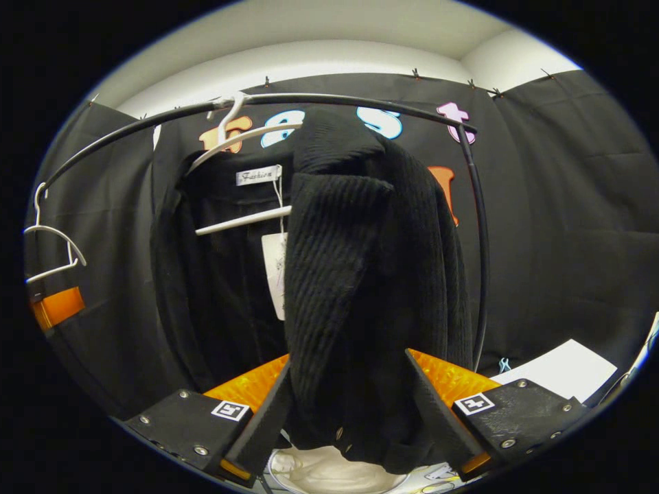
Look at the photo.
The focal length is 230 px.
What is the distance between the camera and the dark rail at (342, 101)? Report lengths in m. 0.258
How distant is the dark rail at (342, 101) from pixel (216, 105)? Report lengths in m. 0.182
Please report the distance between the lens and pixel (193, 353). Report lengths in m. 0.203
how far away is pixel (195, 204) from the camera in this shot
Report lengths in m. 0.231
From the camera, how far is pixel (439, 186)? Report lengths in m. 0.135
